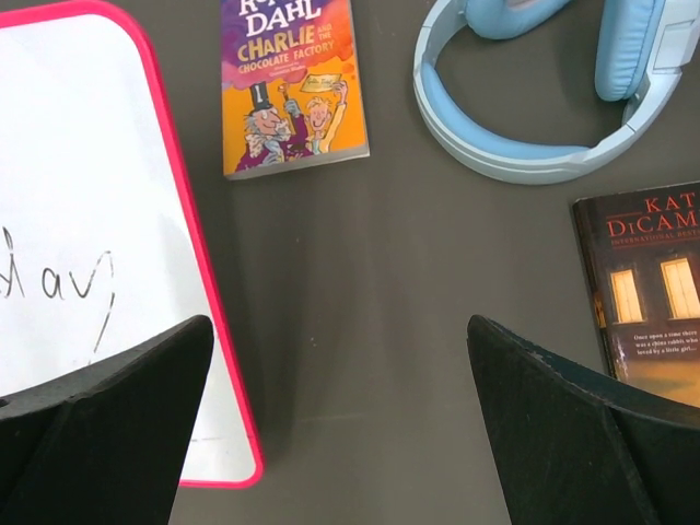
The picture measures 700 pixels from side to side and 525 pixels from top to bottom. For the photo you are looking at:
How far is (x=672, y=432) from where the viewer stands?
57 millimetres

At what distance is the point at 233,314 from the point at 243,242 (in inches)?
2.45

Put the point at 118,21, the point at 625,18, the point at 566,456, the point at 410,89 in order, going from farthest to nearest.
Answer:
the point at 410,89
the point at 625,18
the point at 118,21
the point at 566,456

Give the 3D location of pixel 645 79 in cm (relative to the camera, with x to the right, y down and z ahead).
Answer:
(19.7, -12.4, 28.2)

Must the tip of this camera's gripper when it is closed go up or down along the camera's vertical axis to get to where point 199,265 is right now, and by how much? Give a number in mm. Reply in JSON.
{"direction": "up", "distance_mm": 21}

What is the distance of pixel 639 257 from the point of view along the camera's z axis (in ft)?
0.969

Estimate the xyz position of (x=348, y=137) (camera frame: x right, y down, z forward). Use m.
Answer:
(-0.001, -0.107, 0.355)

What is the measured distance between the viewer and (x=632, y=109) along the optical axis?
30.5cm

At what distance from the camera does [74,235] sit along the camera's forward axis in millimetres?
231

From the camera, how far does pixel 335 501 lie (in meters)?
0.310

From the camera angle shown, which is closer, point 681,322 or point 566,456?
point 566,456

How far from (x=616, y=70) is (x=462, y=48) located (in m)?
0.131

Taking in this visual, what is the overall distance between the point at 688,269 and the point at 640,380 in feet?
0.270

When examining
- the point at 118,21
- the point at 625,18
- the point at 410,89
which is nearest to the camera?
the point at 118,21

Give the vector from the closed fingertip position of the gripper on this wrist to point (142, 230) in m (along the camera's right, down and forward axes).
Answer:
(-0.105, -0.039, 0.075)

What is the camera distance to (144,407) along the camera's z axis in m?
0.099

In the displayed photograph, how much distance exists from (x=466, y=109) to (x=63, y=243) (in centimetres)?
30.8

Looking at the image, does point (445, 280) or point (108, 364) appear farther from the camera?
point (445, 280)

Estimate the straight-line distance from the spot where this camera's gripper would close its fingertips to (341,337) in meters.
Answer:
0.190

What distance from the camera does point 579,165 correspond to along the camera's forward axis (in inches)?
11.55

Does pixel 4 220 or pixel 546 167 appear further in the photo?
pixel 546 167

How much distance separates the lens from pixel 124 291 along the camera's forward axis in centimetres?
24.1

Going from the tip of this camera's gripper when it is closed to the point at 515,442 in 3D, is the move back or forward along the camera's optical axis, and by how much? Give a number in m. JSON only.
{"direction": "back", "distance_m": 0.041}

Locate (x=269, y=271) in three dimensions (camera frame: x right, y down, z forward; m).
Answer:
(-0.067, 0.005, 0.359)

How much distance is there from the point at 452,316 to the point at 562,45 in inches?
9.72

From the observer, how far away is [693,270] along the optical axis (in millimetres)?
286

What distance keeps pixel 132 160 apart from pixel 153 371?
144mm
